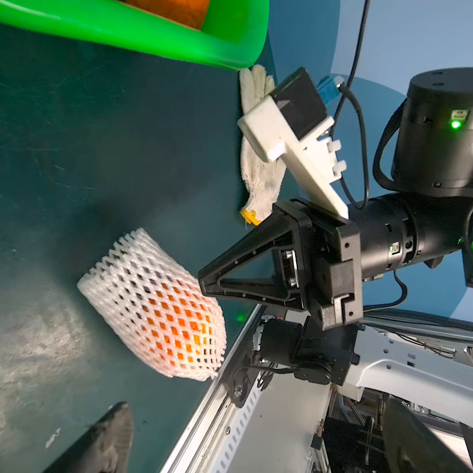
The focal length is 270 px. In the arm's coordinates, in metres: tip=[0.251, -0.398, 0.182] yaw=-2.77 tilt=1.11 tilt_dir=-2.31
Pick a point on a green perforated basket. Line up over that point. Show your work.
Green perforated basket: pixel (82, 12)
Where the gripper would land: (31, 323)
Error right in the image ≈ -0.016 m, after correcting for the viewing angle (in raw pixels, the point is right of the landing spot)
Error up in the image ≈ 0.136 m
Image right, in the arm's axes = (cos(yaw), sin(yaw)) = (cos(-2.77), sin(-2.77)) = (-0.932, -0.363)
Image up, in the arm's axes = (-sin(yaw), cos(yaw)) = (0.363, -0.932)
Move = error right · image right + error up · image up = -0.016 · (-0.932, -0.363) + 0.136 · (0.363, -0.932) = (0.064, -0.121) m
Target = tip + move = (0.251, -0.398) + (0.064, -0.121) = (0.315, -0.519) m
Length of the move = √(0.064² + (-0.121)²) = 0.137 m
Lined up to begin with (within 0.02 m)? 0.137 ≥ 0.02, so no
